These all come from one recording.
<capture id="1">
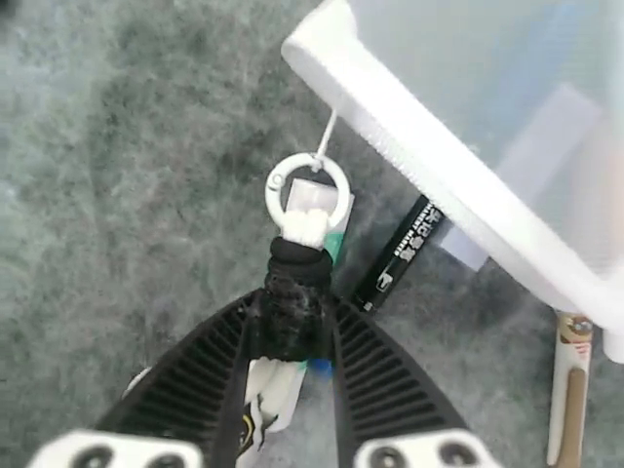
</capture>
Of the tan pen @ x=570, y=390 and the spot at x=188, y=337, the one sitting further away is the tan pen @ x=570, y=390.
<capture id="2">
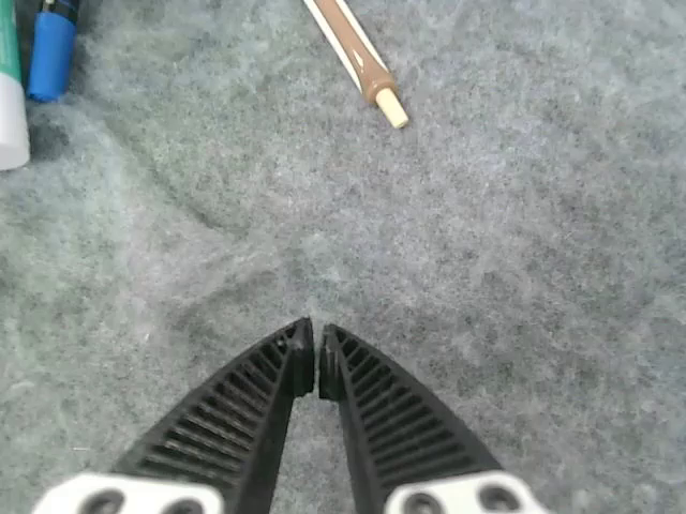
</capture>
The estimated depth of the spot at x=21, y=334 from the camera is 0.139 metres.
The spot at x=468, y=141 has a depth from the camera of 0.162 metres.
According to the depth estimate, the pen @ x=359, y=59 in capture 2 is 0.158 metres from the camera.
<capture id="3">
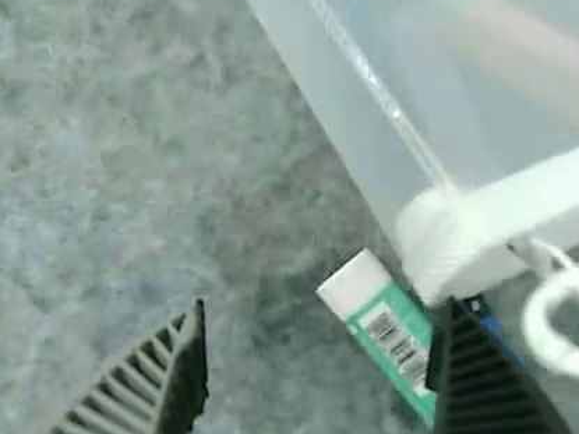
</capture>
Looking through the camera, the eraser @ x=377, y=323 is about 0.175 metres away.
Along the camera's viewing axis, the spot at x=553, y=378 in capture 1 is 0.157 metres out.
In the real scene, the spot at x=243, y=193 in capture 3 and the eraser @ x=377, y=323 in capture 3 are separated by 0.057 metres, point to point.
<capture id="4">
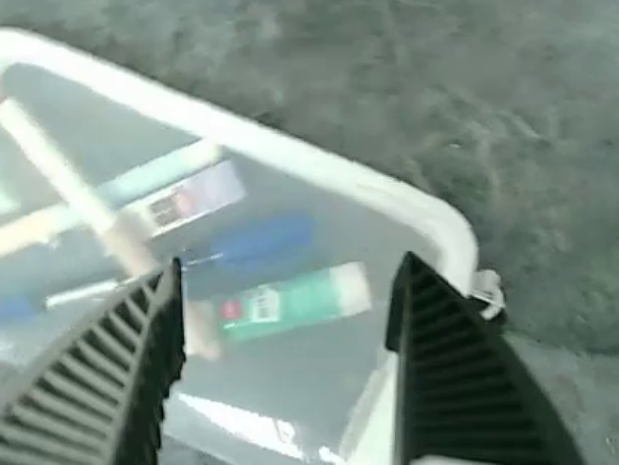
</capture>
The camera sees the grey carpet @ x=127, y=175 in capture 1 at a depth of 0.141 metres.
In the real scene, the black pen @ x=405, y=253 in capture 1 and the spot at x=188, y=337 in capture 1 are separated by 0.071 metres, point to point.
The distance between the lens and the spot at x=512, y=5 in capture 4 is 0.277 metres.
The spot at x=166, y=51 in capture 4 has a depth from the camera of 0.267 metres.
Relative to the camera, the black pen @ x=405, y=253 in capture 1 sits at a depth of 0.140 metres.
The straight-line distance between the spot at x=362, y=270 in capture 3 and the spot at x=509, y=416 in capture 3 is 0.084 metres.
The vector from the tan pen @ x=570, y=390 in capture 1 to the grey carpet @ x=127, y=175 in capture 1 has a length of 0.168 metres.
